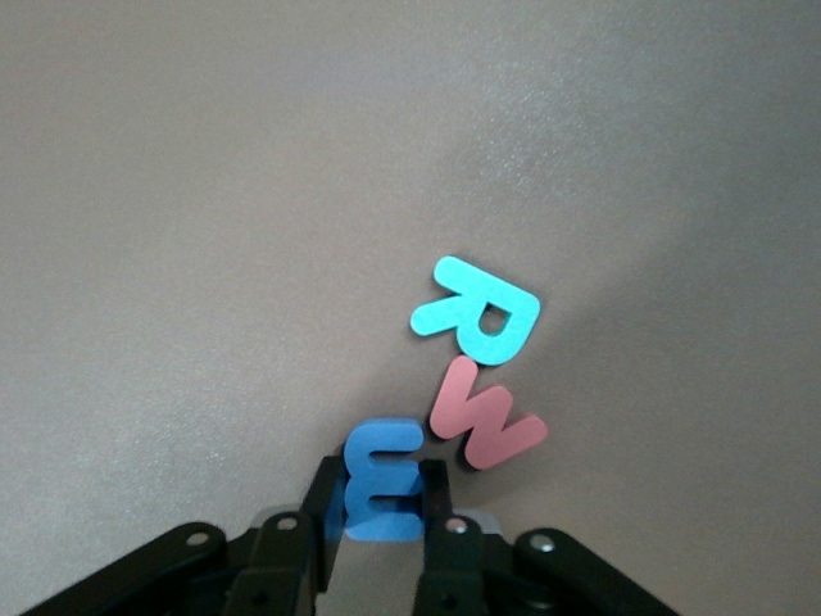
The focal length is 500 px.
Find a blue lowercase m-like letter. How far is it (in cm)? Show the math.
Position in the image: (386, 474)
Opposite edges: (382, 419), (382, 540)
Apparent span = 540 - 419 = 121 px
Physical span ≈ 3.8 cm
Depth = focal length × physical span / apparent span = 500 × 3.8 / 121 = 15.7 cm
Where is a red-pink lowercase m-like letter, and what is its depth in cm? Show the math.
Position in the image: (488, 421)
Opposite edges: (441, 386), (518, 453)
Apparent span = √((518 - 441)² + (453 - 386)²) = 102 px
Physical span ≈ 3.1 cm
Depth = focal length × physical span / apparent span = 500 × 3.1 / 102 = 15.2 cm
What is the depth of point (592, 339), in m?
0.155
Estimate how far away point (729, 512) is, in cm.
15.4
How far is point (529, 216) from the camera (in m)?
0.155
